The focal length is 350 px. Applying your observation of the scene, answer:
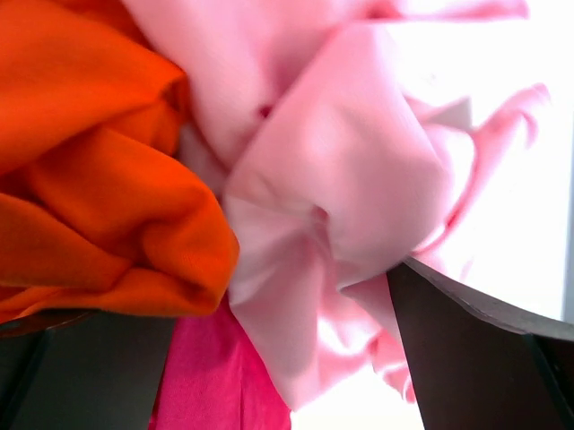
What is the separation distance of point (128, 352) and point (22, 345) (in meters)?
0.042

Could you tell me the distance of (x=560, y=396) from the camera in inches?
2.27

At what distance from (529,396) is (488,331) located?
0.57 inches

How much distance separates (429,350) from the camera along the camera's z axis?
10.8 centimetres

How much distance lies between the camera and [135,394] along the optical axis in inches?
4.07

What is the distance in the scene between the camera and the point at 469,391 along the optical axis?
0.084 m

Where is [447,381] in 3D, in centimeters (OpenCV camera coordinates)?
(4.4, 4.5, 9.6)

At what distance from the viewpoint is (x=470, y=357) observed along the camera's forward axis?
3.28 inches

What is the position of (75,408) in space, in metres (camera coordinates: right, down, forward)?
(-0.046, 0.041, 0.076)

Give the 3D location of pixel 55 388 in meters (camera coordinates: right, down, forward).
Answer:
(-0.046, 0.033, 0.069)

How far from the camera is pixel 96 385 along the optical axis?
0.272 feet

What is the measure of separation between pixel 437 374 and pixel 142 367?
0.090 meters

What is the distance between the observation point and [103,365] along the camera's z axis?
8.6 centimetres

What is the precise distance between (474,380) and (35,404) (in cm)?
9.3

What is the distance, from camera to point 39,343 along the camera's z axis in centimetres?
6.5

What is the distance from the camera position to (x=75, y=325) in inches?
2.99
